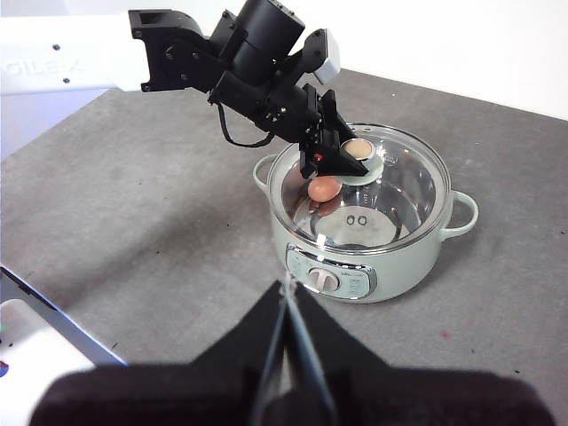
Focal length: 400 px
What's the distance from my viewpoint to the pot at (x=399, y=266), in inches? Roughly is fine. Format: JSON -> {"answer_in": 19}
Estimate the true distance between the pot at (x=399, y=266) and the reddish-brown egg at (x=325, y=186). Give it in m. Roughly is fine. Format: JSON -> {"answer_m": 0.18}
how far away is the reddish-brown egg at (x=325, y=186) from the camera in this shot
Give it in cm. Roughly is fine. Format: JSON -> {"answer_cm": 60}
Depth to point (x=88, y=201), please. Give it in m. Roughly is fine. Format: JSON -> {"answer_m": 0.75}
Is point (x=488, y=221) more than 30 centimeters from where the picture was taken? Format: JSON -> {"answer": true}
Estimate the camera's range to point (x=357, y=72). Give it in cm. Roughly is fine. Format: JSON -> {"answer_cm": 94}
